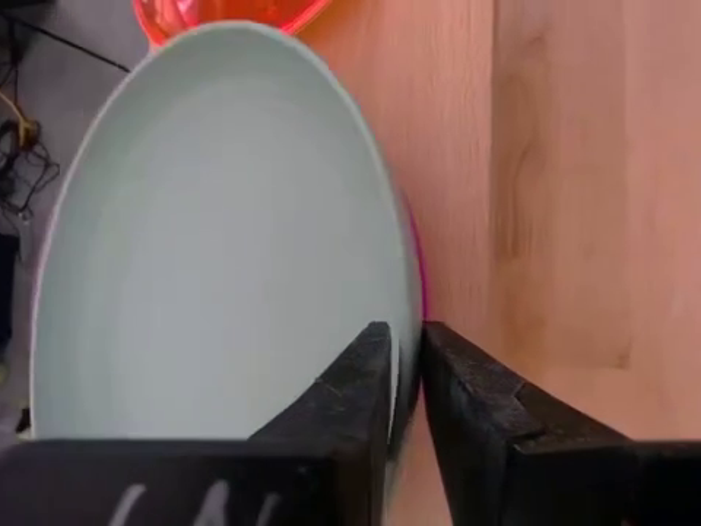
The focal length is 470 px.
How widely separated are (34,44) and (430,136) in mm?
2714

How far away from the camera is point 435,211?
177 millimetres

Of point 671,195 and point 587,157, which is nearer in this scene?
point 671,195

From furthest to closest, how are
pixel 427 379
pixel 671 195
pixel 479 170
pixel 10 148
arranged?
pixel 10 148 > pixel 671 195 > pixel 479 170 > pixel 427 379

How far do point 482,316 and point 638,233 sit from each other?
0.166 metres

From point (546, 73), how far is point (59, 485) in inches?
13.46

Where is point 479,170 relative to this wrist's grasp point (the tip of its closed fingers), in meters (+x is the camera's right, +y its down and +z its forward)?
(0.033, -0.054, 0.063)

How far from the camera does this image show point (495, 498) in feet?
0.211

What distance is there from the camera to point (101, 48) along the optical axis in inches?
78.39

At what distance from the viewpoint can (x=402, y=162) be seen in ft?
0.611

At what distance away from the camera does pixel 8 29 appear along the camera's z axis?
7.607 feet

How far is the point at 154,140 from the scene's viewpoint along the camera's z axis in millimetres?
188

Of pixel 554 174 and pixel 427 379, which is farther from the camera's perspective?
pixel 554 174

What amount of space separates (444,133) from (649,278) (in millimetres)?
171

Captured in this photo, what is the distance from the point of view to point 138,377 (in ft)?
0.628

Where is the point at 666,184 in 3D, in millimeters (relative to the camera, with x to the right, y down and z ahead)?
(184, -46, 268)

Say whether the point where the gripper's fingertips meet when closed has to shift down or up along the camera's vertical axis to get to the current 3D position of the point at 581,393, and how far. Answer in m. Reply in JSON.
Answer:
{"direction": "down", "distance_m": 0.057}

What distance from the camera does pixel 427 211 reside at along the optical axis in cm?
17.9

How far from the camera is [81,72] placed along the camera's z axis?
6.682 ft

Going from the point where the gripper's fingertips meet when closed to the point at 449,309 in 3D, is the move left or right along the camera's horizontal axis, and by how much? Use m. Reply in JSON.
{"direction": "right", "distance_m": 0.022}

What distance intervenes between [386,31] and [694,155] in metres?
0.197

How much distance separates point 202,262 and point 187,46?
0.076 m

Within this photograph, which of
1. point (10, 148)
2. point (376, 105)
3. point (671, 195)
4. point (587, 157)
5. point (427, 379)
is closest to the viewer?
point (427, 379)

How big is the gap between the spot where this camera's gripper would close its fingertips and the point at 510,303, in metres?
0.209

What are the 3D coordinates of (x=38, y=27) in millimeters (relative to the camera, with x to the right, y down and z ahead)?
(-1429, -1082, 2212)

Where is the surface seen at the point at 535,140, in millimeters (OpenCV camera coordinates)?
(121, -80, 305)
